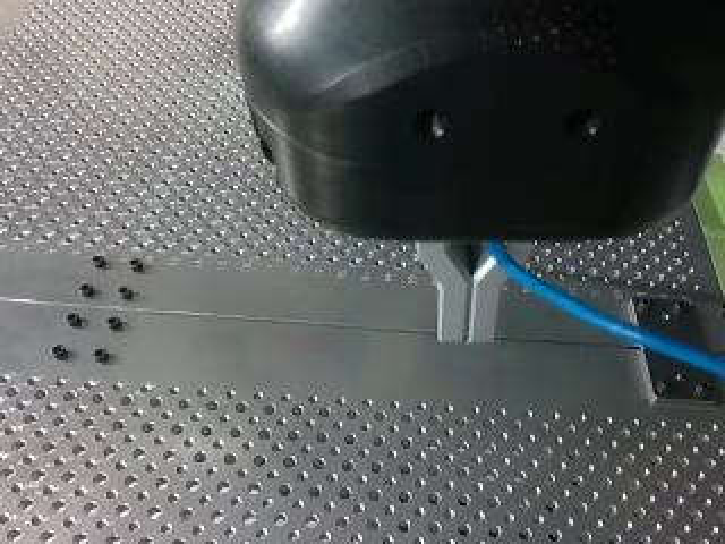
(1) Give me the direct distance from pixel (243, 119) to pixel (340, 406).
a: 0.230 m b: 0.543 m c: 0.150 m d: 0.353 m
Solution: d
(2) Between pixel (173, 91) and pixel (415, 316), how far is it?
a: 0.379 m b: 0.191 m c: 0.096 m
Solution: a
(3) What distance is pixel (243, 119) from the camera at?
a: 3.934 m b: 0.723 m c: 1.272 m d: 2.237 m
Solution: b
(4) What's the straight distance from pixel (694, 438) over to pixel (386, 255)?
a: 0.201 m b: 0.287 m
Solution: b
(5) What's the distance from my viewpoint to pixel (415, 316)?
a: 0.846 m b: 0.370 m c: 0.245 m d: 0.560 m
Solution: d
